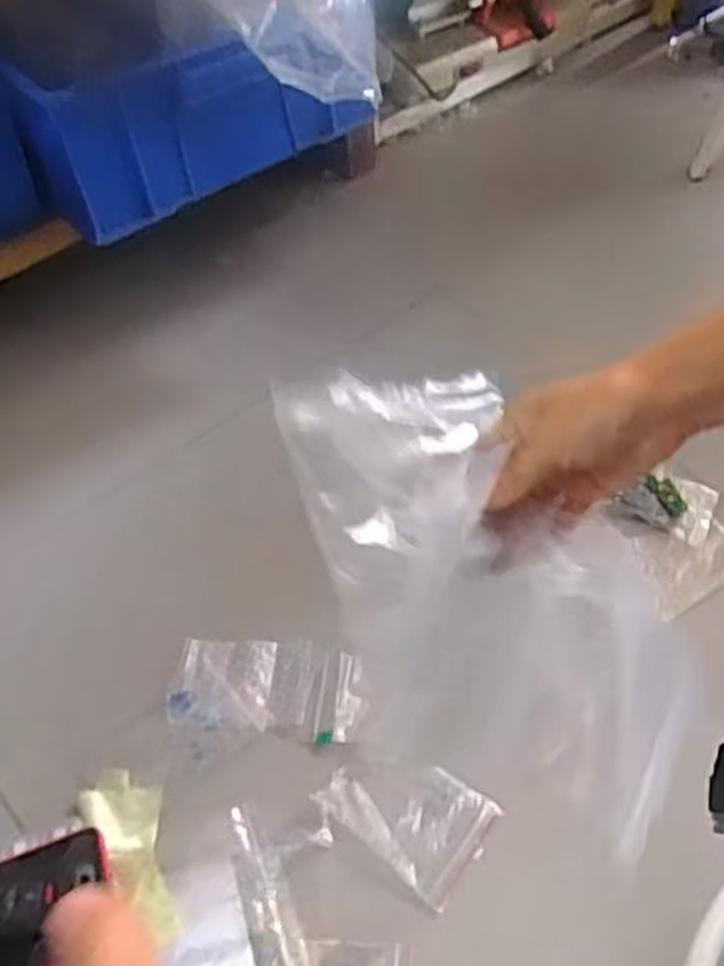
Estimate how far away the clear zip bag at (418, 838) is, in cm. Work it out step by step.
Edge pixels: (334, 772), (471, 863)
Actual size ~ 11.6 cm
Size in pixels = sqrt((471 - 334)**2 + (863 - 772)**2) = 164 px
Focal length ~ 900 px
Distance = focal length * actual size / size in pixels = 900 * 11.6 / 164 = 63.7 cm
